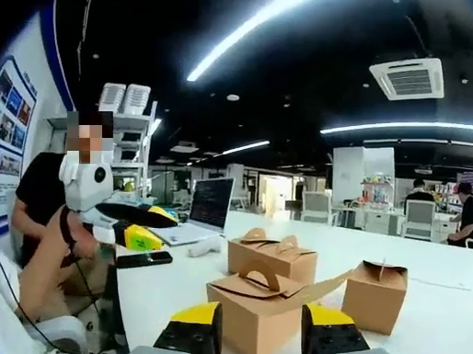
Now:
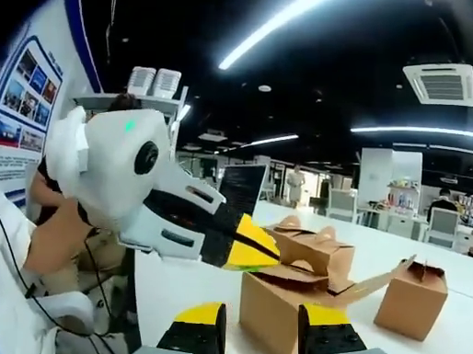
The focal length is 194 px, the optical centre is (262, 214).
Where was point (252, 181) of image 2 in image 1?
[222, 194]
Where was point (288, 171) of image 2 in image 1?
[262, 177]
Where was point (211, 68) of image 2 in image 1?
[179, 81]
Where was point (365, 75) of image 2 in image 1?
[332, 77]
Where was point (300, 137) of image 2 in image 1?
[271, 142]
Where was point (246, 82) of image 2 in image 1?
[214, 92]
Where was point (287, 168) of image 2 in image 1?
[260, 174]
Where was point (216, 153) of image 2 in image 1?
[189, 164]
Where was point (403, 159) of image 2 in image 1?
[374, 155]
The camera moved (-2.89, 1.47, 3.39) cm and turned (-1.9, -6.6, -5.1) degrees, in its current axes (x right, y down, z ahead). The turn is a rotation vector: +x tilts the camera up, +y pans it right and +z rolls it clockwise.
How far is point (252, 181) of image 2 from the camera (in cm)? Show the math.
Match in image 1: (222, 194)
Lens distortion: small
Without the rotation = (222, 194) rotated by (1.9, 6.6, 5.1) degrees = (247, 185)
Disparity in x = 247 − 252 = -5 px, too small to triangulate
Depth by eye ≈ 82.6 cm
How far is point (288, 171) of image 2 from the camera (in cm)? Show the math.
Match in image 1: (262, 177)
Lens distortion: small
Without the rotation = (262, 177) rotated by (1.9, 6.6, 5.1) degrees = (288, 171)
Disparity in x = 288 − 288 = 0 px, too small to triangulate
Depth by eye ≈ 529.9 cm
